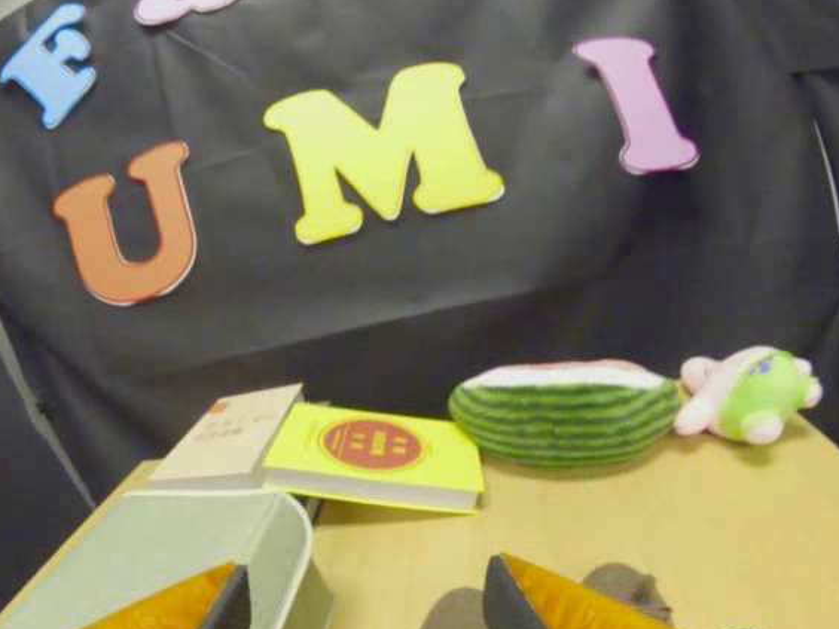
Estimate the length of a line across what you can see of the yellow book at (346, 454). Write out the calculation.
Actual span: about 26.6 cm
Endpoints: (272, 445), (481, 471)
Apparent span = sqrt((481 - 272)^2 + (471 - 445)^2) = 211 px
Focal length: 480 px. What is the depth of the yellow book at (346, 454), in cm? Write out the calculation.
Distance from the camera = focal length * actual span / apparent span = 480 * 26.6 / 211 = 60.5 cm
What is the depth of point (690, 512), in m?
0.407
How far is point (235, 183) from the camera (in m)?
0.769
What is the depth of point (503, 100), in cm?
65.3
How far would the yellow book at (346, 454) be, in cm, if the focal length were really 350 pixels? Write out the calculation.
Distance from the camera = focal length * actual span / apparent span = 350 * 26.6 / 211 = 44.1 cm
